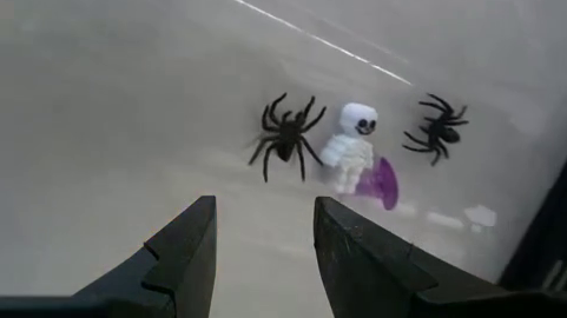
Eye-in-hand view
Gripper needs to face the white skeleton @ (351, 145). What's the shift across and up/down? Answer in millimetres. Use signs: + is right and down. (34, -6)
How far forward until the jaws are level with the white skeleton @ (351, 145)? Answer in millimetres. 46
